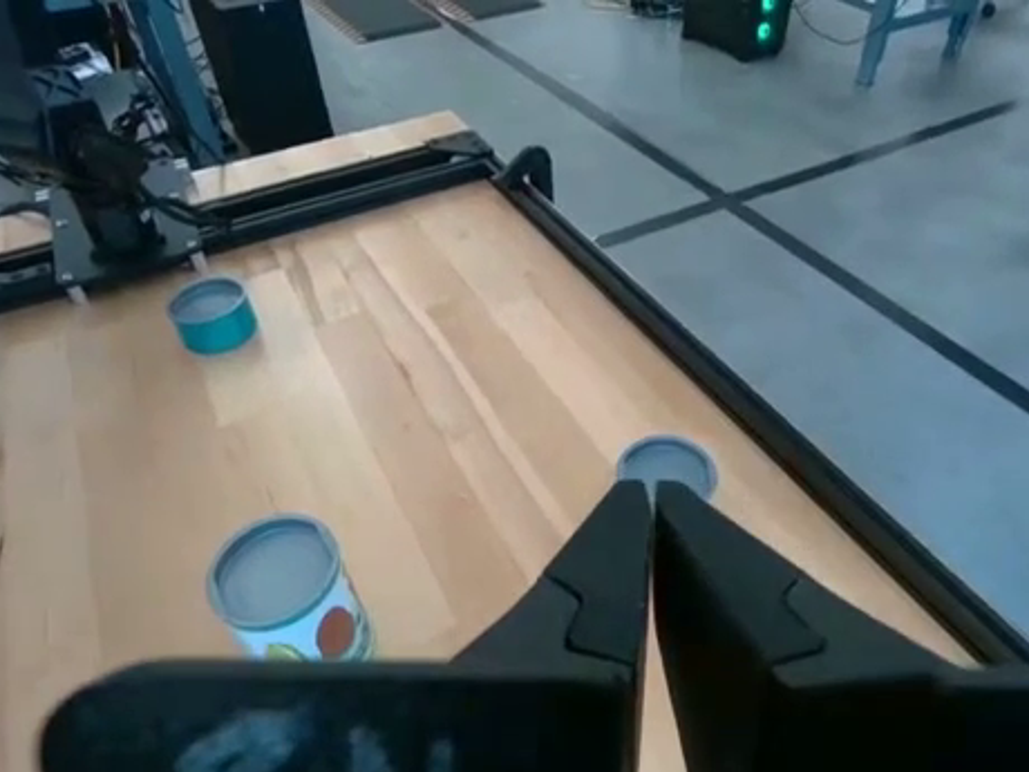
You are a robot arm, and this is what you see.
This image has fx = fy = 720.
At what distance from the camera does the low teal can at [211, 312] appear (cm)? 60.7 centimeters
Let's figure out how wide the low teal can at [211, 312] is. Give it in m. 0.061 meters
